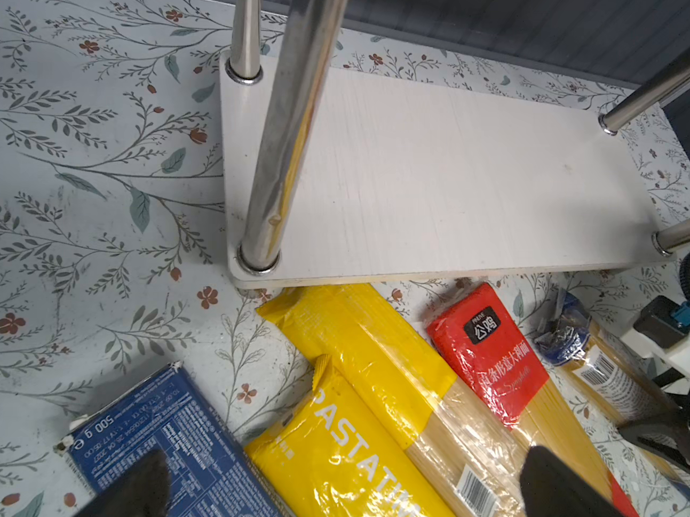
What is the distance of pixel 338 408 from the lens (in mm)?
268

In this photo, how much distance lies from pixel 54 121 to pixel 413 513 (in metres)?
0.413

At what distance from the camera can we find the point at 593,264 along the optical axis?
36.8 cm

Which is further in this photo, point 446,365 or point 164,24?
point 164,24

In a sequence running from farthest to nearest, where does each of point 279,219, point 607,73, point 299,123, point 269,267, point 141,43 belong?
point 607,73 → point 141,43 → point 269,267 → point 279,219 → point 299,123

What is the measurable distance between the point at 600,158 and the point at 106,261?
0.534 m

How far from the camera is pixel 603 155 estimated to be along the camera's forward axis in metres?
0.443

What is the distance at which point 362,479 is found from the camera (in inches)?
10.17

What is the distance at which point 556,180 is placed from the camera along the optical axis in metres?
0.395

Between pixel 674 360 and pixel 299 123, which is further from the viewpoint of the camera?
pixel 674 360

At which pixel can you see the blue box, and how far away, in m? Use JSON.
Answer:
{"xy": [188, 474], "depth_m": 0.223}

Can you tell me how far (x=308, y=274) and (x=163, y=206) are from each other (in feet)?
0.489

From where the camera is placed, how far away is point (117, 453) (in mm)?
216

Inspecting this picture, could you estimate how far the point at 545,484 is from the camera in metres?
0.084

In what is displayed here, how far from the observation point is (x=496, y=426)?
0.301 m

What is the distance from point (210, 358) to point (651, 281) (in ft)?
1.867

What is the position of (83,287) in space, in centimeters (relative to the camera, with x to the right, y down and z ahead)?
(-19.6, 2.0, 26.9)

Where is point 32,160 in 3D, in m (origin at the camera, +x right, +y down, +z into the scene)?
(-0.251, -0.073, 0.289)
